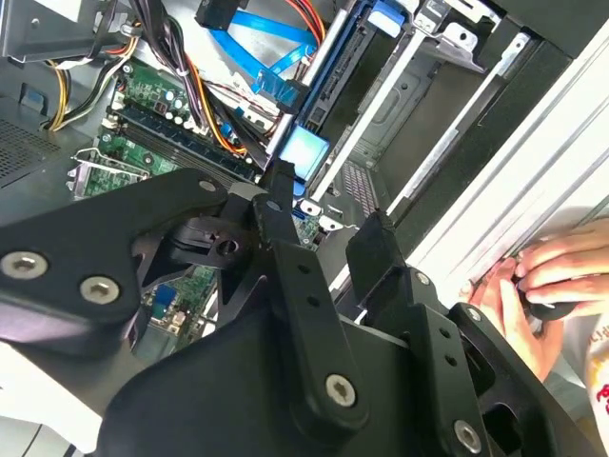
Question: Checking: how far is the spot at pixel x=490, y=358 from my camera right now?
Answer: The spot at pixel x=490, y=358 lies at roughly 4.0 in from the camera.

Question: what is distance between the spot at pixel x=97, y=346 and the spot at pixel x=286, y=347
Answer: distance from the spot at pixel x=97, y=346 to the spot at pixel x=286, y=347 is roughly 1.3 in

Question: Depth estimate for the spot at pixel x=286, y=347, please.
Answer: The camera's distance to the spot at pixel x=286, y=347 comes out to 2.8 in.

